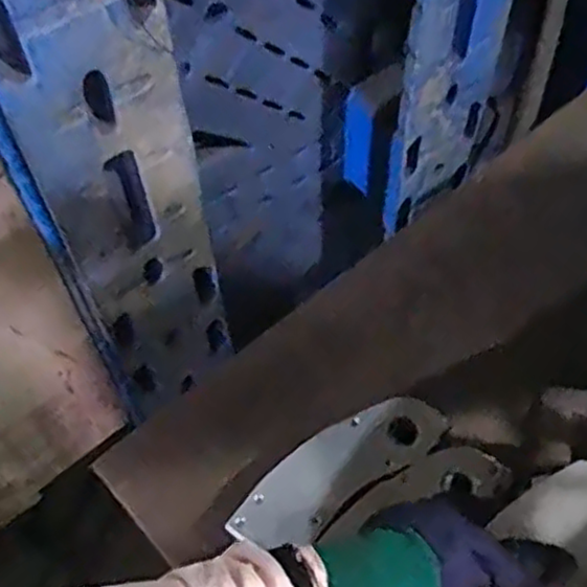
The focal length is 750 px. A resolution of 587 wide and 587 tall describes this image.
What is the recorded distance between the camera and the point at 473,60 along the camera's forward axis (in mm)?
888

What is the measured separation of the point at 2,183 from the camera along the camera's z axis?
818 millimetres

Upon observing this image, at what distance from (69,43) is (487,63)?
54.4 centimetres

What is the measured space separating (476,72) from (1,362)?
713 millimetres

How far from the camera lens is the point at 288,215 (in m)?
1.09

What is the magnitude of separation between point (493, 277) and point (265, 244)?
1.365ft

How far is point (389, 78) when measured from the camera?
40.22 inches

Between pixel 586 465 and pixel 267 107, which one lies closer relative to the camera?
pixel 586 465

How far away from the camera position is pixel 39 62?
554 mm

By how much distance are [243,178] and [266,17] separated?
0.730ft

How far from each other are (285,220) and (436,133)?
0.26 metres

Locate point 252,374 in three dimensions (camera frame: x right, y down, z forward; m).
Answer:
(-0.037, 0.074, 0.686)

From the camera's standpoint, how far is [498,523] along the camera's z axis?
18.36 inches

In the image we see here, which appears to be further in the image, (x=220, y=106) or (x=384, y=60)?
(x=384, y=60)

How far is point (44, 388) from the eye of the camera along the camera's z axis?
1106mm

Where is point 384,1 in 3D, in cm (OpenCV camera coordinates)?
(11.0, -35.2, 92.3)

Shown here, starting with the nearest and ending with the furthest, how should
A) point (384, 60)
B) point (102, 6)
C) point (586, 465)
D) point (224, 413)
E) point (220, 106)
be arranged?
1. point (586, 465)
2. point (102, 6)
3. point (224, 413)
4. point (220, 106)
5. point (384, 60)

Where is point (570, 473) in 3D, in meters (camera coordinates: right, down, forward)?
(0.179, 0.116, 0.478)

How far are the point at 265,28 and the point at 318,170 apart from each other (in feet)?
0.85

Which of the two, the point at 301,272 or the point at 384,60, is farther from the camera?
the point at 301,272

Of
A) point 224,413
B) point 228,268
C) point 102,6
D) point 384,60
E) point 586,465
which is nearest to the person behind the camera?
point 586,465

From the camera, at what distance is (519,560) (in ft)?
1.44

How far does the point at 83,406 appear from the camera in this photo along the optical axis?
1.20 metres
